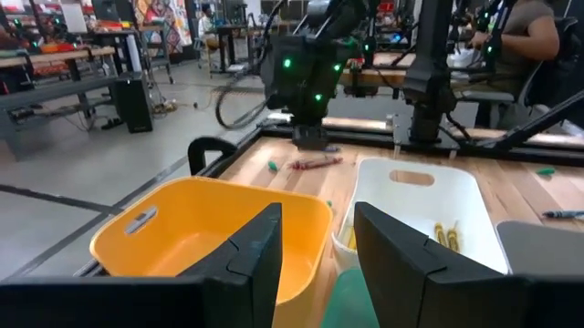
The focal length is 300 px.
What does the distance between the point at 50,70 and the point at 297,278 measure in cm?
423.3

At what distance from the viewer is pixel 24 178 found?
2299 mm

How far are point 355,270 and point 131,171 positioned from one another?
2.529 metres

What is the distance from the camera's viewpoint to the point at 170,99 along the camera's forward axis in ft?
14.079

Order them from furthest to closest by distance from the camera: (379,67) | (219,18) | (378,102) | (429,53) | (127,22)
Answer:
(219,18), (127,22), (379,67), (378,102), (429,53)

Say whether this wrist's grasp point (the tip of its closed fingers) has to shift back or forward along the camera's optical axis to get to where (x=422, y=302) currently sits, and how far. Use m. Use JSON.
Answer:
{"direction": "back", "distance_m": 0.047}

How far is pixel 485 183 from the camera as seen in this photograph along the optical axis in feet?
1.651

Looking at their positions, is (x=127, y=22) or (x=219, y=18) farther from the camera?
(x=219, y=18)

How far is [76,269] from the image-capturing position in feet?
4.743

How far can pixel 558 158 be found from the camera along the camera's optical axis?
55.6 centimetres

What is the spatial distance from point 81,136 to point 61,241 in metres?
1.936

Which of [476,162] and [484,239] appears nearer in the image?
[484,239]

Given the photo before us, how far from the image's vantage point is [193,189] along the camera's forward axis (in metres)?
0.363

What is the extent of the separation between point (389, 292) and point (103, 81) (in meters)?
3.845

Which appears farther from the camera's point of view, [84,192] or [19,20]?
[19,20]

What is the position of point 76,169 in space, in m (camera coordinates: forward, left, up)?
(2.442, 1.816, -0.021)

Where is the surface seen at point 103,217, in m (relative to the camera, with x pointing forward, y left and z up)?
(1.833, 1.190, -0.319)

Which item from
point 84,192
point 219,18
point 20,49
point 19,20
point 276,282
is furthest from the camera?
point 219,18

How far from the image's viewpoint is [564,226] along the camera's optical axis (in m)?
0.395

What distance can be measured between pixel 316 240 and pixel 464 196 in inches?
7.60

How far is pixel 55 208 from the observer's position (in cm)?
193.1

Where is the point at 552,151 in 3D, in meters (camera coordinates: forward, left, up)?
(0.576, -0.510, 0.029)

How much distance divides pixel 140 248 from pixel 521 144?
708 mm

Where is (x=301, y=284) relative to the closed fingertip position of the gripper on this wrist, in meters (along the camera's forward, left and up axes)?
(0.205, 0.002, -0.107)

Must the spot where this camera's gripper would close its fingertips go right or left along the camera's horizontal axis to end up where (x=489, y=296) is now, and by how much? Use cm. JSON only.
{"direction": "right", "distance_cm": 1.9}

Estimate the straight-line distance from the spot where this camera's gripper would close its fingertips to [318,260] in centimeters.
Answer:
14.6

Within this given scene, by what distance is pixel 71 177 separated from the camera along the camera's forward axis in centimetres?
231.0
